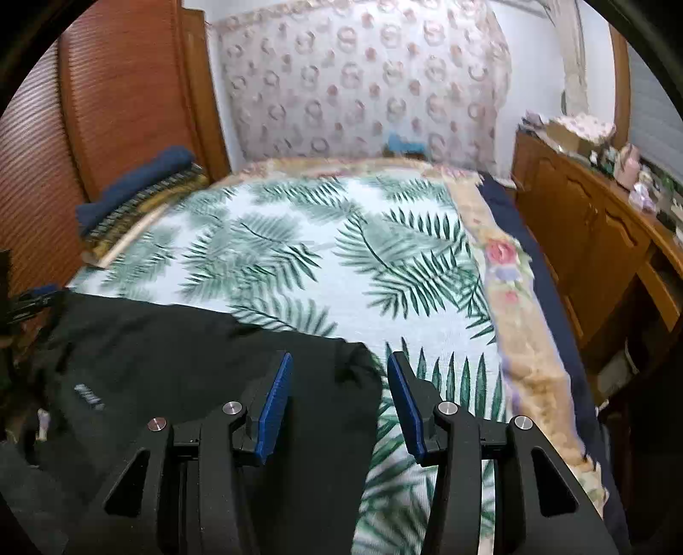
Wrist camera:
what depth is pixel 435,295 at
[m]
0.21 m

Which would the camera see as farther away: pixel 468,212 or pixel 417,319?
pixel 468,212

depth from camera for pixel 328,186
[m]
0.39 m

